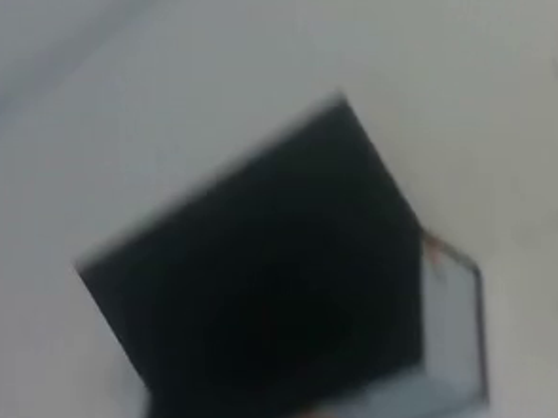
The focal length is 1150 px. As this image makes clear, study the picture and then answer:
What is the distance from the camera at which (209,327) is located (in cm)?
51.2

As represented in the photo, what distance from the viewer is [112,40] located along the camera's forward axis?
95.3cm

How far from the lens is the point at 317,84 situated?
0.70 meters

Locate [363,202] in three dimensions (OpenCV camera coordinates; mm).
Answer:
(34, -3, 463)

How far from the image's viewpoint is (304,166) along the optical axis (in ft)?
1.58

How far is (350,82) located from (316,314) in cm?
22.9

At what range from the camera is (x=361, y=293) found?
18.10 inches

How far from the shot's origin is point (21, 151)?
103.1cm

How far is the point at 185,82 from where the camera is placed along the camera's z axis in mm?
840

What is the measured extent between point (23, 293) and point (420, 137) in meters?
0.39

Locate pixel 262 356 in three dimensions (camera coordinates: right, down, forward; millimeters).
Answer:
(-7, 62, 489)

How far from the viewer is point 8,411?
77.4 cm

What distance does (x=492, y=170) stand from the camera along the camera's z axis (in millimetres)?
517

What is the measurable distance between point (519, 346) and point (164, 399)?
173 mm

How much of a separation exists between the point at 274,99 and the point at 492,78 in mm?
195

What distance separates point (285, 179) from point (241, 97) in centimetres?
27.5

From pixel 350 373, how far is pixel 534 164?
0.429 ft

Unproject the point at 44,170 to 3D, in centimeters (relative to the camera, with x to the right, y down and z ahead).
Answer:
(-18.9, -3.2, 96.1)
